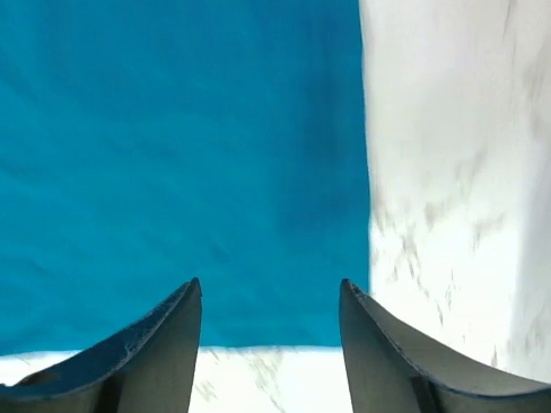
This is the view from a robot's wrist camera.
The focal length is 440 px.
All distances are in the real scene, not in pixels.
- d(point 88,322, point 396,111): 18.6 cm.
- point 315,91 camera depth: 19.4 cm.
- measured depth of point 382,356: 8.6 cm.
- depth to point 88,322: 22.8 cm.
- sensor-to-point 396,111 distance: 19.7 cm.
- camera depth of point 218,193: 20.7 cm.
- sensor-to-point 394,49 distance: 19.0 cm.
